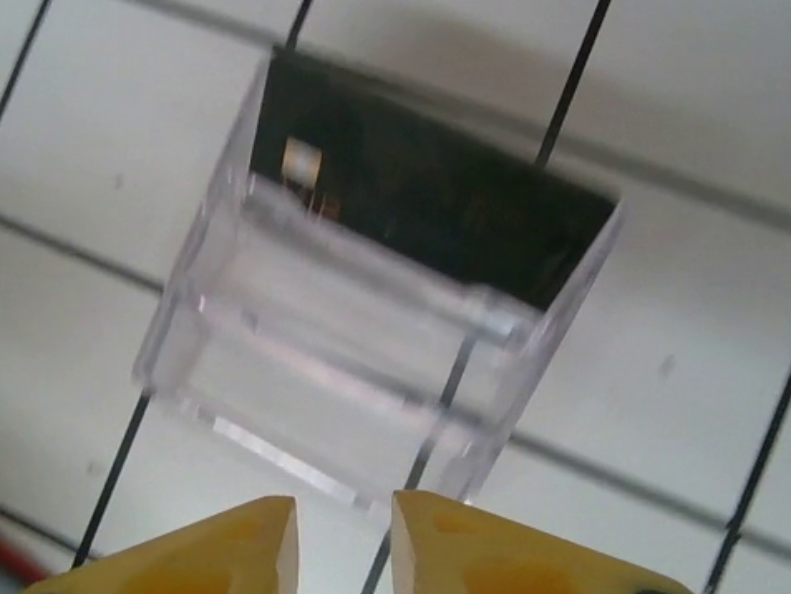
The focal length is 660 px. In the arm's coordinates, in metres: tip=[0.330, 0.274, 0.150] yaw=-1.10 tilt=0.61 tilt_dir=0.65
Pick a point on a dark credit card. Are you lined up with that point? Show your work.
Dark credit card: pixel (446, 199)
Going straight down, the gripper lands at: (391, 439)
Offset right in the picture ≈ 0.020 m
Offset up in the picture ≈ 0.067 m
Picture right, in the arm's axes = (cos(yaw), sin(yaw)) = (cos(-1.10), sin(-1.10)) = (0.454, -0.891)
Picture up, in the arm's axes = (-sin(yaw), cos(yaw)) = (0.891, 0.454)
Move = offset right * picture right + offset up * picture up = 0.020 * (0.454, -0.891) + 0.067 * (0.891, 0.454) = (0.069, 0.013) m
Goal = tip + move = (0.330, 0.274) + (0.069, 0.013) = (0.399, 0.287) m
Distance to move = sqrt(0.069^2 + 0.013^2) = 0.070 m
Lined up (within 0.02 m)? 0.070 >= 0.02, so no
